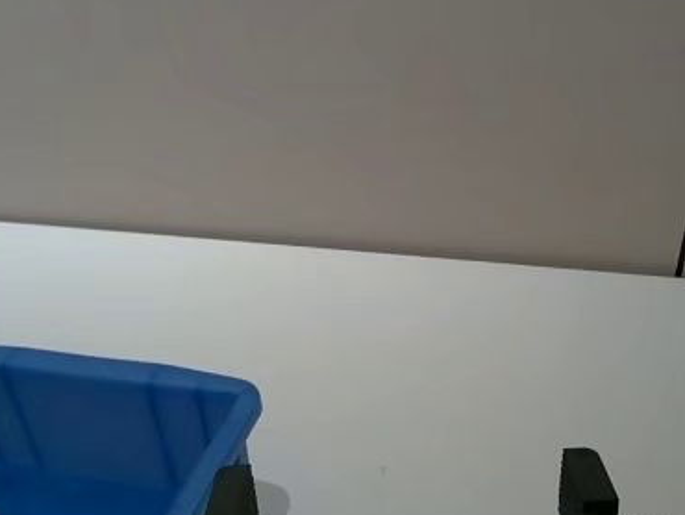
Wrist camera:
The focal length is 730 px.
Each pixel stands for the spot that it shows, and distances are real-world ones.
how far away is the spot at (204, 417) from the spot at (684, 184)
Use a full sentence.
Measured in 3D, the distance from the spot at (684, 184) to the spot at (204, 417) is 35.5 centimeters.

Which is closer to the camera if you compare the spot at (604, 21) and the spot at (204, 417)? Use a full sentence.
Of the two, the spot at (604, 21) and the spot at (204, 417), the one nearest the camera is the spot at (204, 417).

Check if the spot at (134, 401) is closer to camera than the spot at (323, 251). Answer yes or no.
yes

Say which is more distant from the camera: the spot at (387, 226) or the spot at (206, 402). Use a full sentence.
Of the pair the spot at (387, 226) and the spot at (206, 402), the one farther out is the spot at (387, 226).

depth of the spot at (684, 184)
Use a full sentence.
Relative to the camera, the spot at (684, 184) sits at a depth of 48.4 centimeters.

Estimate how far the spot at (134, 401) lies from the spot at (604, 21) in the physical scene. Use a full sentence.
Between the spot at (604, 21) and the spot at (134, 401), the distance is 35.3 centimeters.

